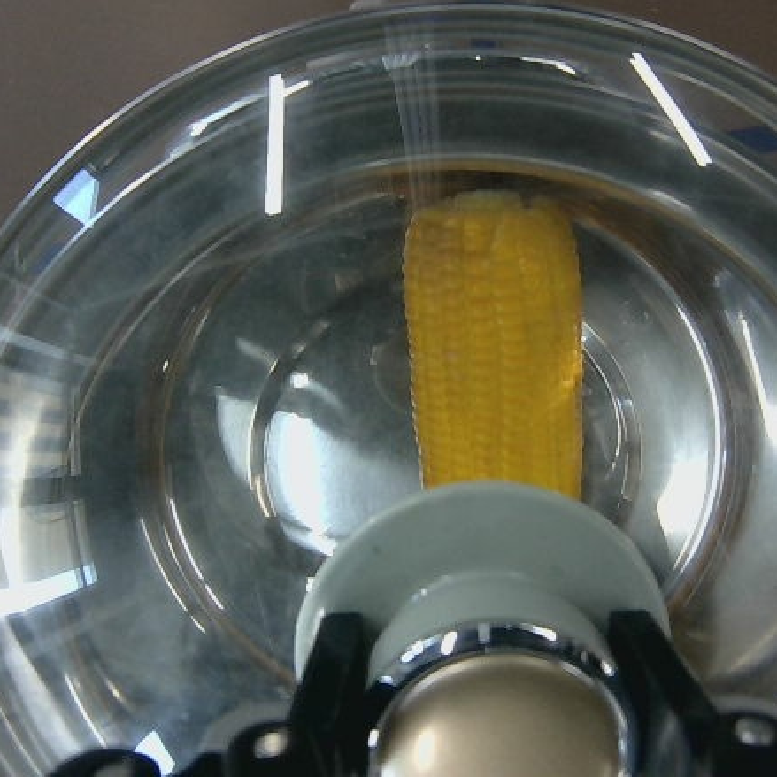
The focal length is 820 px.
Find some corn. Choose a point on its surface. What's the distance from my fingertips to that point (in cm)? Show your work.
Where the fingertips would meet: at (485, 654), depth ≈ 16.0 cm
Corn: at (492, 276), depth ≈ 21.6 cm
Ahead = object depth − fingertip depth = 21.6 − 16.0 = 5.6 cm
Right of the fingertips ≈ 0.6 cm
Down from the fingertips ≈ -7.8 cm
Total distance = √(ahead² + right² + down²) = √(5.6² + 0.6² + (-7.8)²) = 9.6 cm
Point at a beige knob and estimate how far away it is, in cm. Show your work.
Pixel: (500, 714)
Edge pixels: (388, 715), (613, 715)
Size in pixels = 613 − 388 = 225 px
Real size ≈ 3.5 cm
Distance = focal length × real size / size in pixels = 820 × 3.5 / 225 = 12.8 cm
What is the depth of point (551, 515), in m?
0.150
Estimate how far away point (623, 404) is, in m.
0.290
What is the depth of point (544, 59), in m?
0.173
